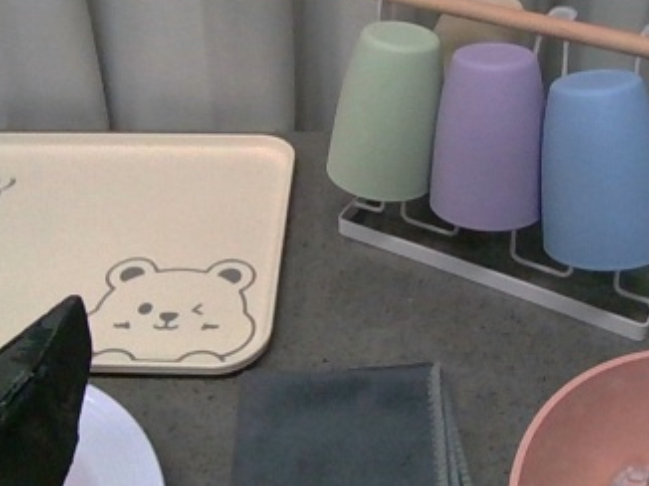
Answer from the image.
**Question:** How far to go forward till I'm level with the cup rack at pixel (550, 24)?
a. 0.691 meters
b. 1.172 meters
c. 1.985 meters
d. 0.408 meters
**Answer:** d. 0.408 meters

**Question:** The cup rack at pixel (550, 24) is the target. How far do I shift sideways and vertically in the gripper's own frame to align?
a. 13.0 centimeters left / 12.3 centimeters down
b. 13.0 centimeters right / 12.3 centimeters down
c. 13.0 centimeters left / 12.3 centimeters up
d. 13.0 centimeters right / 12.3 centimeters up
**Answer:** b. 13.0 centimeters right / 12.3 centimeters down

